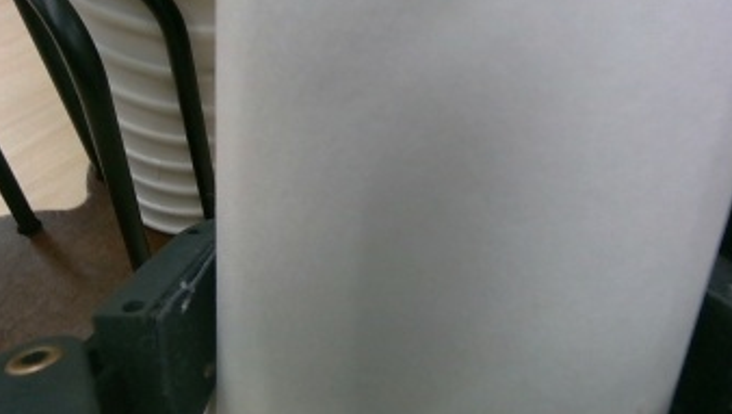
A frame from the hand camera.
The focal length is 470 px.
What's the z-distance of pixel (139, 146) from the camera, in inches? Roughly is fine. Approximately 7 inches
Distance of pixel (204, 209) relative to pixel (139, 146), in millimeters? Approximately 33 millimeters
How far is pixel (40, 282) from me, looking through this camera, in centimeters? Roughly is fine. Approximately 18 centimeters
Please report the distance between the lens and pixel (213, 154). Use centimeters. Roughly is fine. Approximately 17 centimeters
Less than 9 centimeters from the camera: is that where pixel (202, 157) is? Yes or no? No
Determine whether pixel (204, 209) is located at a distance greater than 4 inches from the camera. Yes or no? Yes
